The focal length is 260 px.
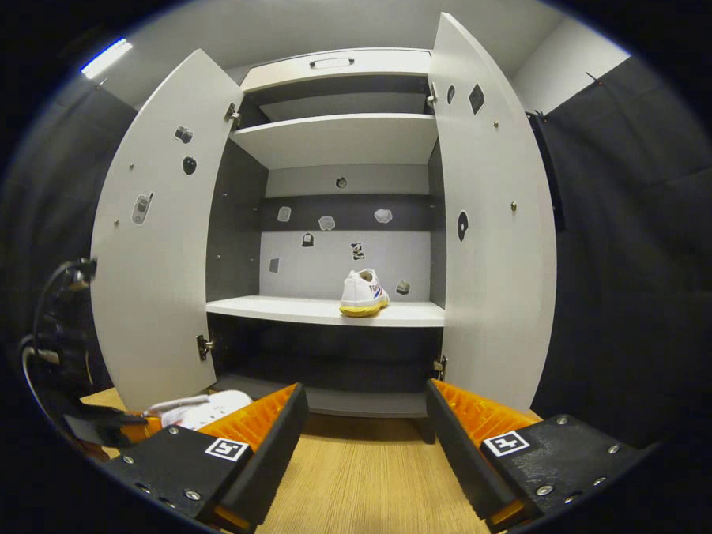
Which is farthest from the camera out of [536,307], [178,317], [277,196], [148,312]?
[277,196]

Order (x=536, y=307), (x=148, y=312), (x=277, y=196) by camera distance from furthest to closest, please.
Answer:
1. (x=277, y=196)
2. (x=148, y=312)
3. (x=536, y=307)

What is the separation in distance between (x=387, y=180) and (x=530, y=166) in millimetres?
608

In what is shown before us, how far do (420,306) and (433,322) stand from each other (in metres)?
0.159

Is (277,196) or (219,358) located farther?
(277,196)

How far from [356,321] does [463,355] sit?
0.191 m

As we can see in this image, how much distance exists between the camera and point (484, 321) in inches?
9.56

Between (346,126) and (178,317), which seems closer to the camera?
(178,317)

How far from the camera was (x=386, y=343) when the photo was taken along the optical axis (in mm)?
672

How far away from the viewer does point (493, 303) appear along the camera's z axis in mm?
225

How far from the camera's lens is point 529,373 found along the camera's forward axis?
5.61 inches

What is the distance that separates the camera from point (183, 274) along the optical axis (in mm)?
381

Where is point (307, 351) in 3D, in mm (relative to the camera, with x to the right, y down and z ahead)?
(-141, 280, 689)

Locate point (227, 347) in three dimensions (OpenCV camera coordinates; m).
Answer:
(-0.305, 0.217, 0.513)

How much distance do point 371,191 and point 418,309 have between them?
0.419 meters

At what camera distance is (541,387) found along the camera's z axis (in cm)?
66.3

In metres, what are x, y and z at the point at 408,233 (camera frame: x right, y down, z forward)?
(0.150, -0.110, 0.710)

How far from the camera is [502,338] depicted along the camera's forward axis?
0.640ft

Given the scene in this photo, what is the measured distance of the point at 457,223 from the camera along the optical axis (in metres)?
0.349

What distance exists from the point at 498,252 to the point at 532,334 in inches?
4.02

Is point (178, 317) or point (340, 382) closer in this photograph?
point (178, 317)

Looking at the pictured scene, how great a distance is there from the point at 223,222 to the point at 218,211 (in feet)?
0.119

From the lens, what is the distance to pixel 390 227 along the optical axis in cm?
71.4
